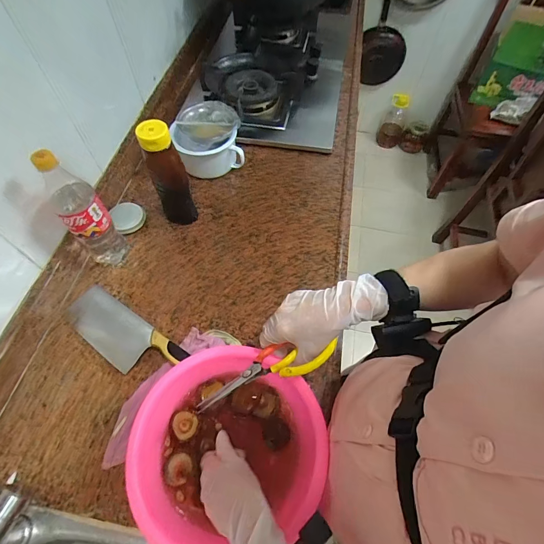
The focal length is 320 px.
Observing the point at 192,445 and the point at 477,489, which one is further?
the point at 192,445

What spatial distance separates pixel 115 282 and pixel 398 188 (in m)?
1.635

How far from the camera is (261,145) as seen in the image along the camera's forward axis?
83.3 centimetres

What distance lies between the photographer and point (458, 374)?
0.789 feet

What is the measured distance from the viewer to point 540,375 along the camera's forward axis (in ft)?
0.630

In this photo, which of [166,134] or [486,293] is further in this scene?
[166,134]

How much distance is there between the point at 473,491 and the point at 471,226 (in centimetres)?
153.8

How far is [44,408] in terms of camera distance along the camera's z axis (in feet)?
1.704

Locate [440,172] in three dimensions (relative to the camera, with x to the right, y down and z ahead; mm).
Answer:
(866, -512, 1637)

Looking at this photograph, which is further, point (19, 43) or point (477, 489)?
point (19, 43)

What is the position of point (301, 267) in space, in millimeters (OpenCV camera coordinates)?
(60, -9, 653)

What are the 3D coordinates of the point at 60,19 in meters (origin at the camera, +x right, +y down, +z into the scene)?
(-0.428, -0.512, 0.647)

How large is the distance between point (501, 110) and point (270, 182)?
1.313 metres

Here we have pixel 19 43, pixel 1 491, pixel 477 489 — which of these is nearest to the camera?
pixel 477 489

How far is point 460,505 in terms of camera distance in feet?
0.643

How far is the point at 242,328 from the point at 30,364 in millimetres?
368

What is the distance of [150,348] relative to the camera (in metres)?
0.555

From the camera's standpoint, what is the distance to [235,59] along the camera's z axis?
0.860m

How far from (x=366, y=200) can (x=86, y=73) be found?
147.3 cm

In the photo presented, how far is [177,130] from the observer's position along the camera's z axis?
2.273ft

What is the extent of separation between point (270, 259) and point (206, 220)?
0.178 metres

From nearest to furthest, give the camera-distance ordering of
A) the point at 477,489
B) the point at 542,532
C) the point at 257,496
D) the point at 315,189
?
1. the point at 542,532
2. the point at 477,489
3. the point at 257,496
4. the point at 315,189

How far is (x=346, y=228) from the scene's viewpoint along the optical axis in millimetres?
698
